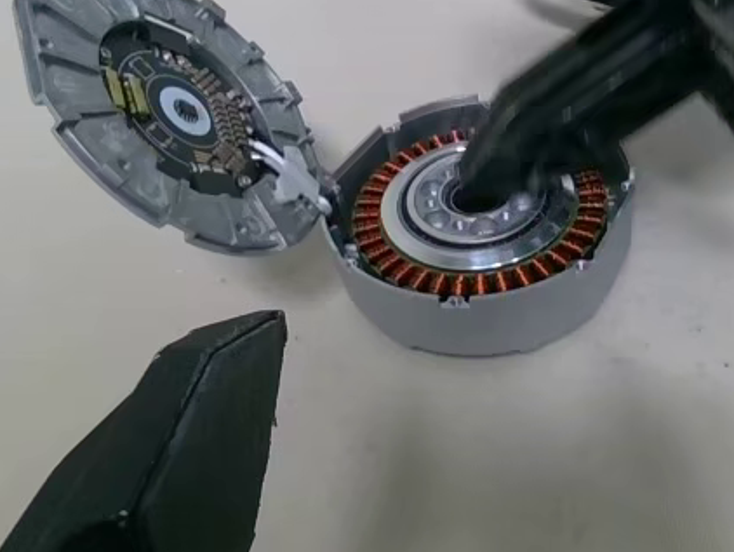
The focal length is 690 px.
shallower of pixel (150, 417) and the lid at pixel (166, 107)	pixel (150, 417)
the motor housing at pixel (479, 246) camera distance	6.7 inches
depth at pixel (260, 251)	6.0 inches
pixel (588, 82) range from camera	6.1 inches
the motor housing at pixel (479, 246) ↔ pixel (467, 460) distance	2.0 inches
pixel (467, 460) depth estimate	6.3 inches
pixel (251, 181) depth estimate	6.6 inches
